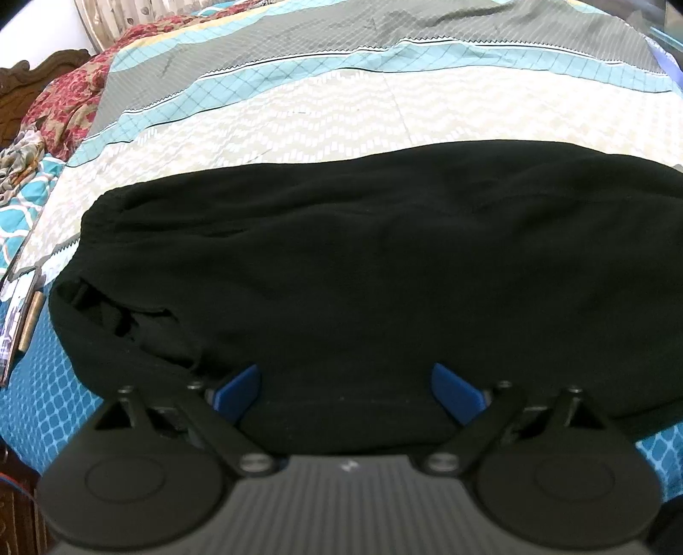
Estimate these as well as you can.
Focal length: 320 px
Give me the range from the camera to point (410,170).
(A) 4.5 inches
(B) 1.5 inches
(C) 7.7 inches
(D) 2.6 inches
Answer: C
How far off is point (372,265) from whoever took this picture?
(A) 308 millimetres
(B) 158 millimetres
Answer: B
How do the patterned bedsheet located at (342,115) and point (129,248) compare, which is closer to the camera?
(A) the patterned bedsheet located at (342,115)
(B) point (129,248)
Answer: B
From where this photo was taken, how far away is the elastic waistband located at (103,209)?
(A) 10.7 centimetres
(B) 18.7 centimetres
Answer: B
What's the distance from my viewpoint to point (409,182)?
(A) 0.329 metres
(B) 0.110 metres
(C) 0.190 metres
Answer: C
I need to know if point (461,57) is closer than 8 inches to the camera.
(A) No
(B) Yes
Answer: A
